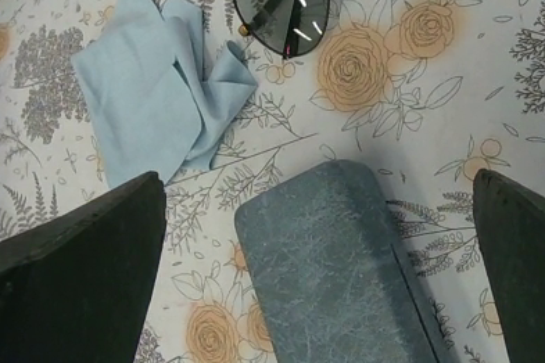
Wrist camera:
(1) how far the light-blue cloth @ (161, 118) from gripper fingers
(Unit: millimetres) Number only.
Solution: 197
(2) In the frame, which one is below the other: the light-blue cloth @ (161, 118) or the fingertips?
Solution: the fingertips
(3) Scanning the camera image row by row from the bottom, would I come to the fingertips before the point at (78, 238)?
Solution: no
